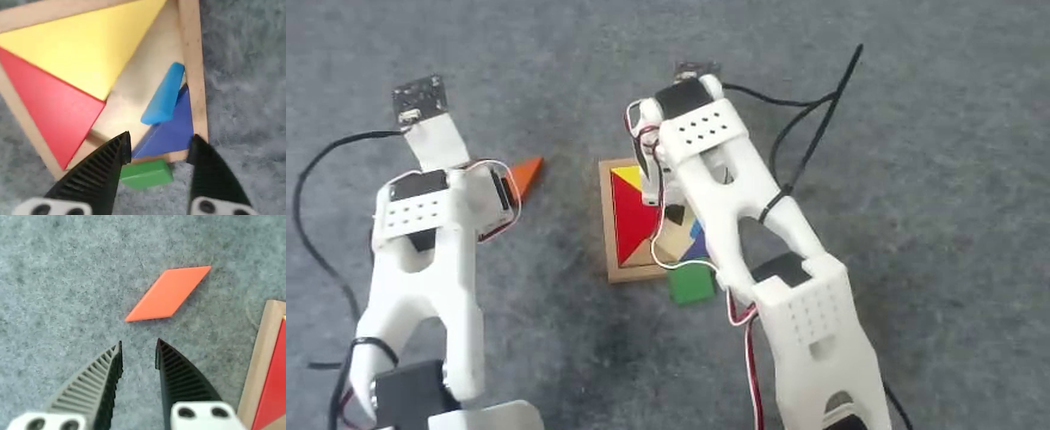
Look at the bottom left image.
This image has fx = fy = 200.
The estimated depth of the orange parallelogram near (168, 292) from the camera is 14.9 cm.
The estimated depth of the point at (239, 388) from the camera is 16.9 cm.
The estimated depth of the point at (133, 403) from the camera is 16.5 cm.
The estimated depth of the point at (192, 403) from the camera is 7.2 cm.
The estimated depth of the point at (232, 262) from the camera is 15.9 cm.
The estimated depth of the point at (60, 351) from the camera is 15.6 cm.
